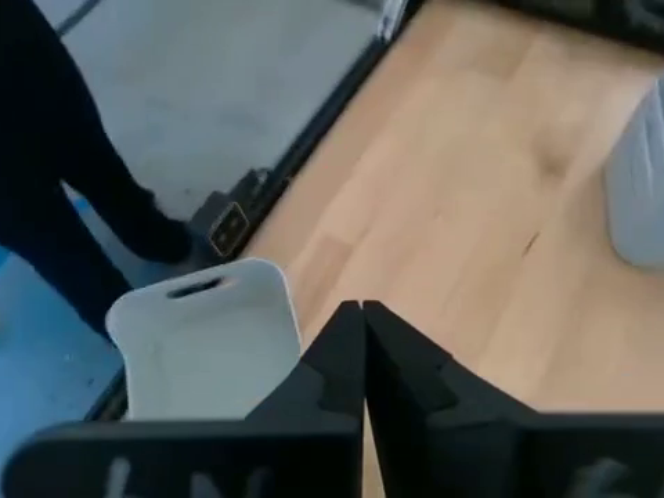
Query: Which sits in front relative to the camera, point <595, 122> or point <115, 82>?
Result: The nearer one is point <595, 122>.
Query: Which sits in front relative to the camera, point <558, 43> or point <609, 204>?
Result: The nearer one is point <609, 204>.
Query: How much distance separates the camera from point <234, 256>?
Result: Approximately 17 inches.
Query: What depth would a depth sensor at the camera report for point <412, 177>?
Result: Its depth is about 18 inches.
